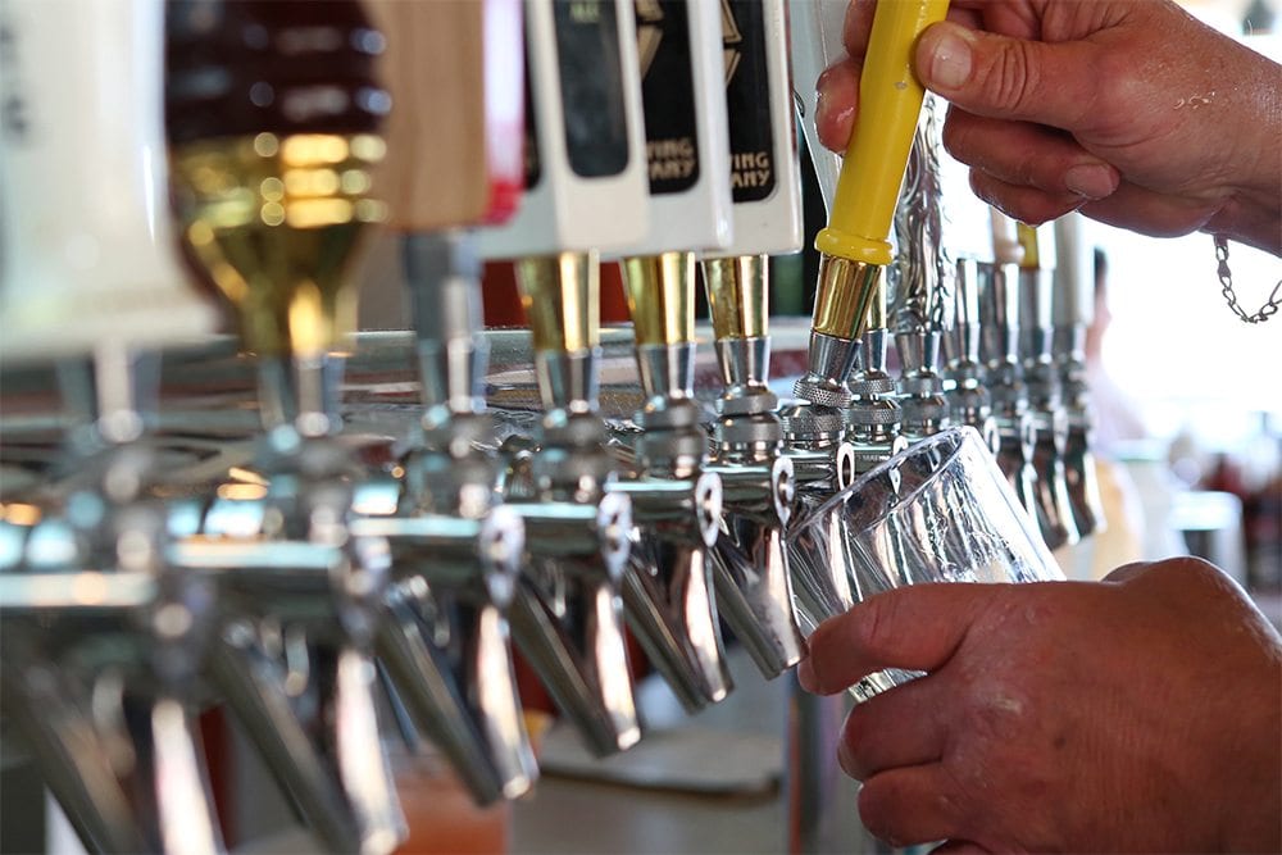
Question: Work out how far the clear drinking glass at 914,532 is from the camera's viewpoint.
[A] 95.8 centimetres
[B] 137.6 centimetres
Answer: [A]

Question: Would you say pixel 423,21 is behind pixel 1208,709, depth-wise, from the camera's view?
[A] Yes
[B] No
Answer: [B]

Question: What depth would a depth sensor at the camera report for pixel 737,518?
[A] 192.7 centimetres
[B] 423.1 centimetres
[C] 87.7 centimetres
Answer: [C]

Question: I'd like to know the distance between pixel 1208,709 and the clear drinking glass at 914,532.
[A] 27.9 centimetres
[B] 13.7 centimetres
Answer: [B]

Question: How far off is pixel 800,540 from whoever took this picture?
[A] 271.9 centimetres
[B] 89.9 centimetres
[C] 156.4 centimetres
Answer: [B]

